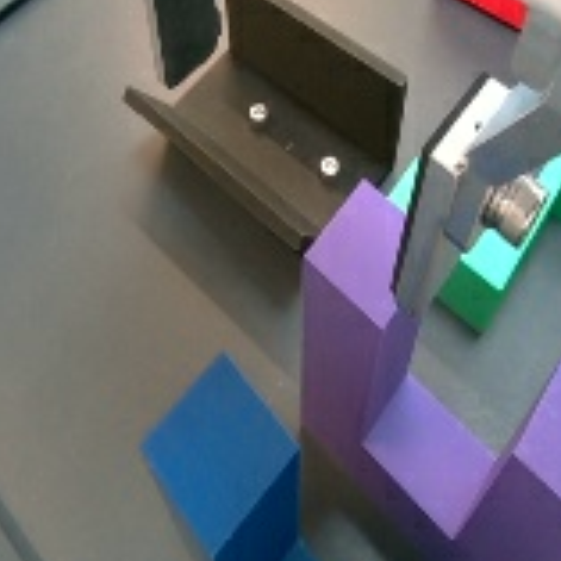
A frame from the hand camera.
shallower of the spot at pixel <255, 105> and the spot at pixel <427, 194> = spot at pixel <427, 194>
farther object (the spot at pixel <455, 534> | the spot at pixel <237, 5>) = spot at pixel <237, 5>
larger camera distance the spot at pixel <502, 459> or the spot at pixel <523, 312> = spot at pixel <523, 312>
